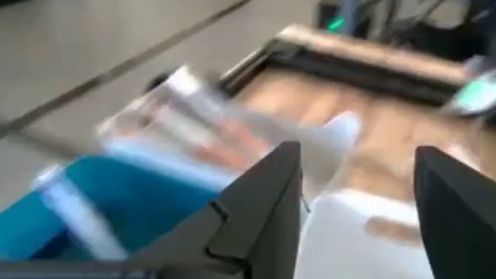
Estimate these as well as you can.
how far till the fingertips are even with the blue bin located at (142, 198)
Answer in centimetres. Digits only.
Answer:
23.6
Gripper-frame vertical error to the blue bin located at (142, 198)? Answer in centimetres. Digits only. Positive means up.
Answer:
-15.8
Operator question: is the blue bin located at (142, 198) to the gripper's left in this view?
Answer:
yes
